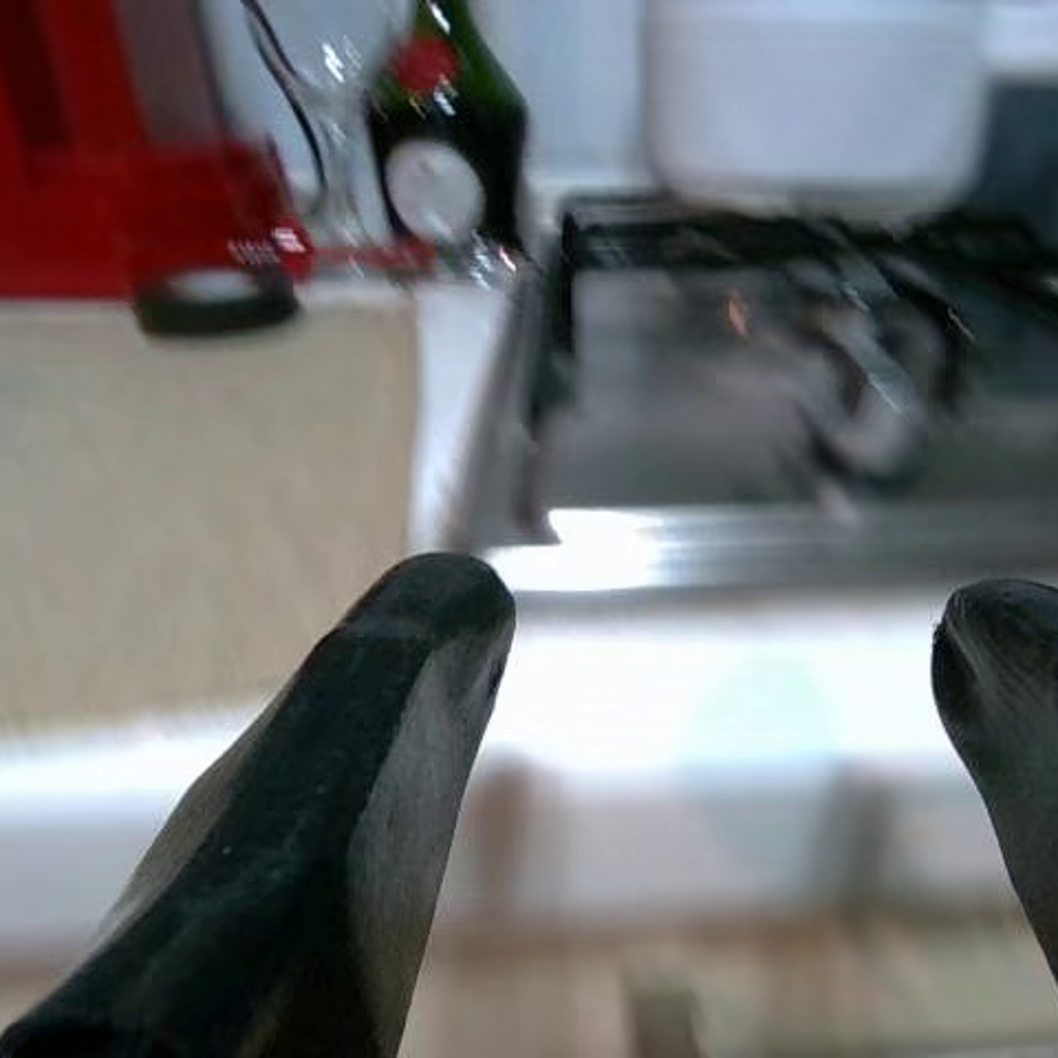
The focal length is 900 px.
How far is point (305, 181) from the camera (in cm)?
57.7
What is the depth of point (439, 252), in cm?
52.0
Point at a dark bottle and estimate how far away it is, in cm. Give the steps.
Pixel: (448, 115)
Edge pixels: (368, 120), (525, 127)
Apparent size = √((525 - 368)² + (127 - 120)²) = 157 px
Actual size ≈ 9.1 cm
Depth = focal length · actual size / apparent size = 900 · 9.1 / 157 = 52.2 cm
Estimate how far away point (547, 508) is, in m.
0.21
